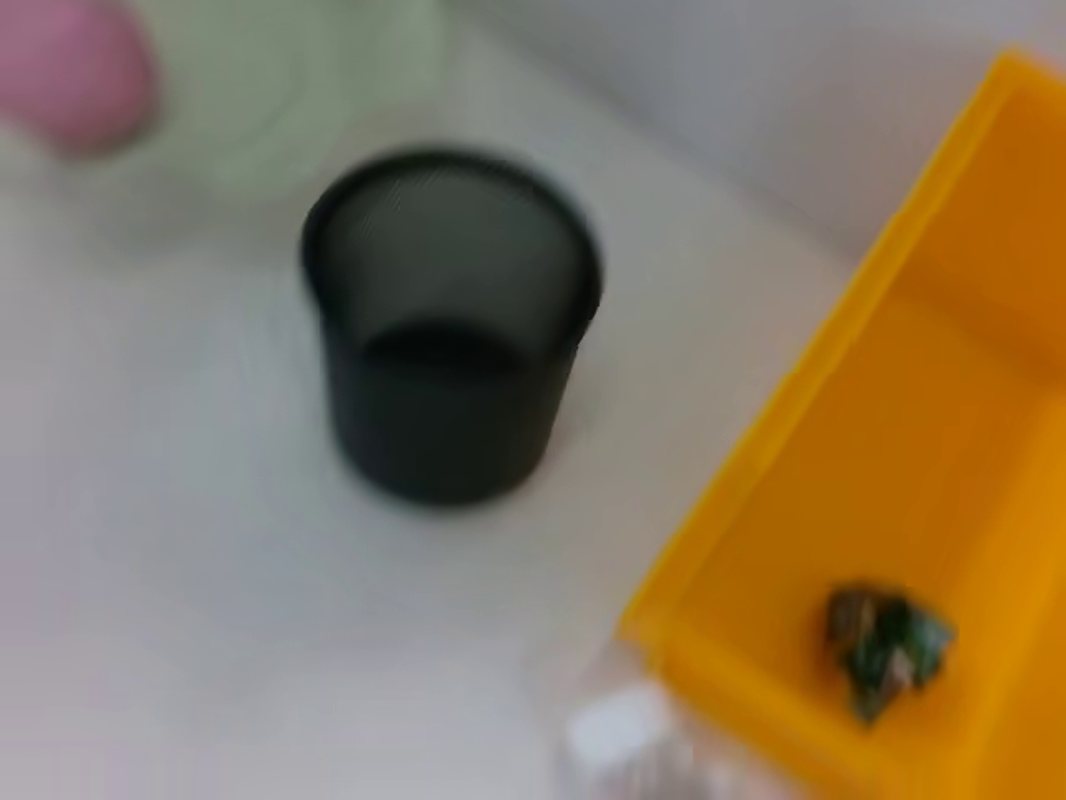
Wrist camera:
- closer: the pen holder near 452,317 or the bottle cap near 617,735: The bottle cap
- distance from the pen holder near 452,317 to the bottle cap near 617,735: 0.16 m
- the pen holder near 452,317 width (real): 0.08 m
